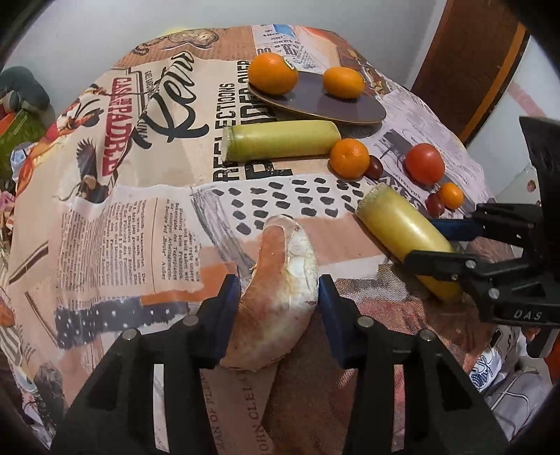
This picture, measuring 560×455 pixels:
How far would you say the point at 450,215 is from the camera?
0.630ft

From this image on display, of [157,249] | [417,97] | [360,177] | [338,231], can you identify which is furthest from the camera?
[417,97]

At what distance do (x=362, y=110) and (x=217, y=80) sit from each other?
230 millimetres

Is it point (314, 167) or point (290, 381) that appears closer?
point (290, 381)

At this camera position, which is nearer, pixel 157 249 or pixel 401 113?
pixel 157 249

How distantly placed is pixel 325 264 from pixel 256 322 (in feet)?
0.20

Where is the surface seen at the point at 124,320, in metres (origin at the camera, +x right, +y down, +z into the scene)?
(-0.108, 0.065, 0.109)

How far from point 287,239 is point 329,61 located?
1.415ft

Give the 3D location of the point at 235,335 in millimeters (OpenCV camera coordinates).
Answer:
(-23, 57, 100)

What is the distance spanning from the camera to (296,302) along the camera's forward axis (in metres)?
0.11

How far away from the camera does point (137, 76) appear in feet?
0.84

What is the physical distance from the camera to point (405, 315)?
116 mm

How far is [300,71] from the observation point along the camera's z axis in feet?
1.01

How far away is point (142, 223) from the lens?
0.14 metres

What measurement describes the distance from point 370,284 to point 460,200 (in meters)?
0.17

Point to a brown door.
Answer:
(469,63)

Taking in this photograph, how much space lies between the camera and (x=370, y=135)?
23.5 centimetres

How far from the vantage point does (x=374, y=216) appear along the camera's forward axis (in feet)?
0.48
